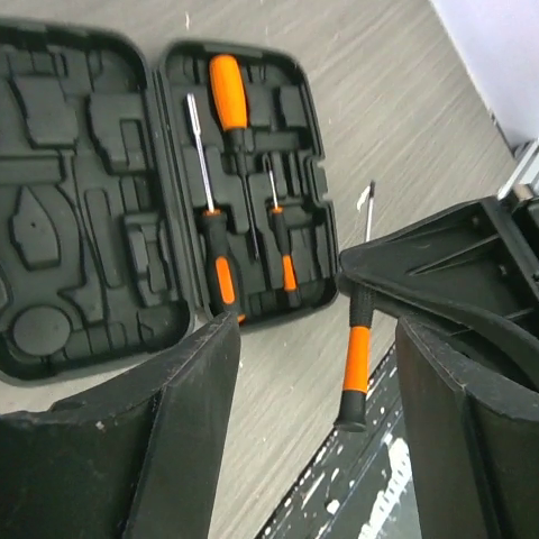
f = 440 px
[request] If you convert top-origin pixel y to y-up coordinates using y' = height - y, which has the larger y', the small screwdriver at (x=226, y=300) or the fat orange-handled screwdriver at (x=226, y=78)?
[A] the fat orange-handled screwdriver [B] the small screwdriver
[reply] A
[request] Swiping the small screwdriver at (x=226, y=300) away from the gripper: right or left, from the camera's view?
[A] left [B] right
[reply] A
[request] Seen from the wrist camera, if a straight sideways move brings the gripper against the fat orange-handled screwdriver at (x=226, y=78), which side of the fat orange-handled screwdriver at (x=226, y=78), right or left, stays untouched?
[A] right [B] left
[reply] B
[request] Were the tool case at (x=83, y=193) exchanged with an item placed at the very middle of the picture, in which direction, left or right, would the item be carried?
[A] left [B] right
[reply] A
